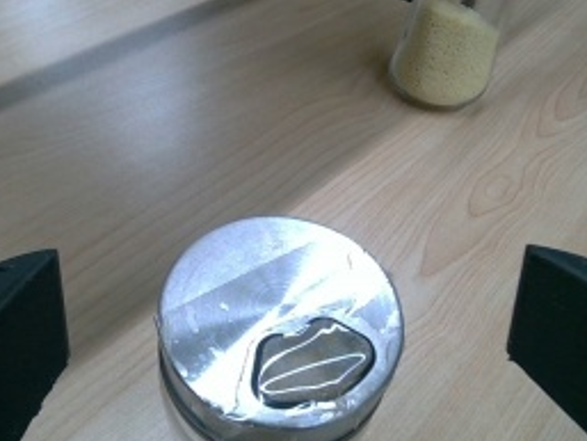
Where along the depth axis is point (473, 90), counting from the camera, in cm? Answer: 43.4 centimeters, roughly.
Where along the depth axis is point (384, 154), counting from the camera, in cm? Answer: 39.0 centimeters, roughly.
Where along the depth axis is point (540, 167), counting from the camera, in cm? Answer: 39.6 centimeters, roughly.
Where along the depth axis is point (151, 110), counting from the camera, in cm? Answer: 40.0 centimeters, roughly.
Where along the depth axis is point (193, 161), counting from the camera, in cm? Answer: 36.3 centimeters, roughly.
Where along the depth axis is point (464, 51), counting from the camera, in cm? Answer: 40.6 centimeters, roughly.
